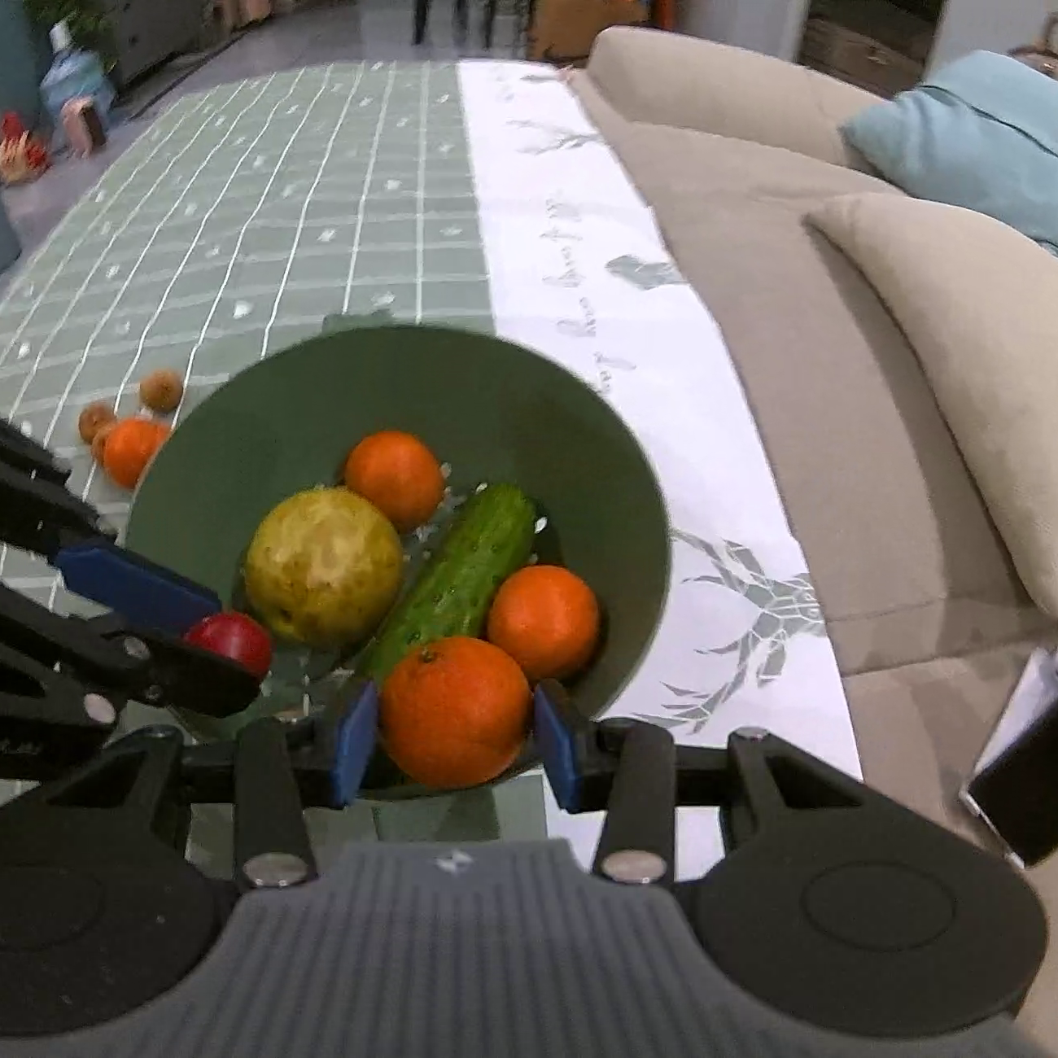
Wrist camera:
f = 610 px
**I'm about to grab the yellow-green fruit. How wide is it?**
0.059 meters.

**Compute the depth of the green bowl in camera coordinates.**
0.266 meters.

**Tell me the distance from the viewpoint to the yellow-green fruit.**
0.218 meters.

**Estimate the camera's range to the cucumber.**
0.244 meters.

